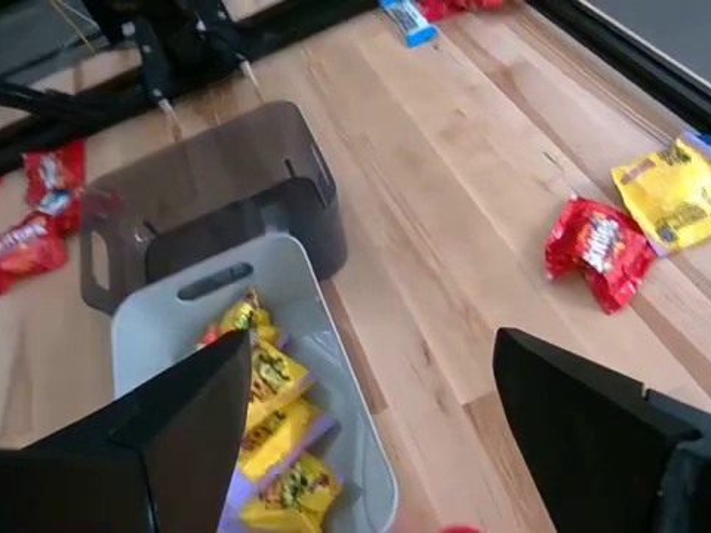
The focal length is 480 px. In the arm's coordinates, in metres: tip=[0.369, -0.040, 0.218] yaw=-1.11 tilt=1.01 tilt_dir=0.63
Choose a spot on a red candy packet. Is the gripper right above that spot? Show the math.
Red candy packet: pixel (599, 245)
Spot straight below the gripper: (446, 510)
Offset right in the image ≈ 0.129 m
Offset up in the image ≈ 0.160 m
Image right, in the arm's axes = (cos(yaw), sin(yaw)) = (cos(-1.11), sin(-1.11)) = (0.445, -0.896)
Image up, in the arm's axes = (-sin(yaw), cos(yaw)) = (0.896, 0.445)
Move = offset right × image right + offset up × image up = 0.129 × (0.445, -0.896) + 0.160 × (0.896, 0.445) = (0.201, -0.044) m
New position = tip + move = (0.369, -0.040) + (0.201, -0.044) = (0.570, -0.084) m
Length of the move = √(0.201² + (-0.044)²) = 0.206 m
Lined up (within 0.02 m)? 0.206 ≥ 0.02, so no
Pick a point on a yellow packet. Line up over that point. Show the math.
Yellow packet: pixel (685, 202)
Spot straight below the gripper: (446, 510)
Offset right in the image ≈ 0.195 m
Offset up in the image ≈ 0.188 m
Image right, in the arm's axes = (cos(yaw), sin(yaw)) = (cos(-1.11), sin(-1.11)) = (0.445, -0.896)
Image up, in the arm's axes = (-sin(yaw), cos(yaw)) = (0.896, 0.445)
Move = offset right × image right + offset up × image up = 0.195 × (0.445, -0.896) + 0.188 × (0.896, 0.445) = (0.255, -0.091) m
New position = tip + move = (0.369, -0.040) + (0.255, -0.091) = (0.624, -0.131) m
Length of the move = √(0.255² + (-0.091)²) = 0.271 m
Lined up before the move (within 0.02 m)? 0.271 ≥ 0.02, so no
